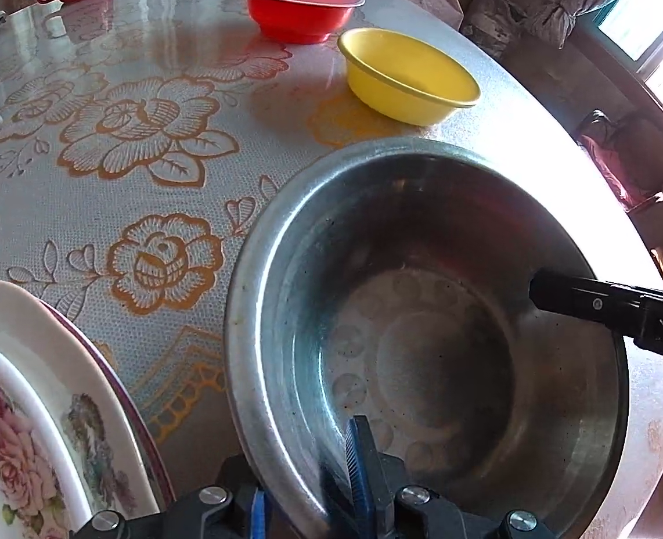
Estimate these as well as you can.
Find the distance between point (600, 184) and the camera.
roughly 13.6 inches

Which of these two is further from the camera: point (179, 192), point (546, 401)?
point (179, 192)

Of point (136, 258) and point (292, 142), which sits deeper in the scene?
point (292, 142)

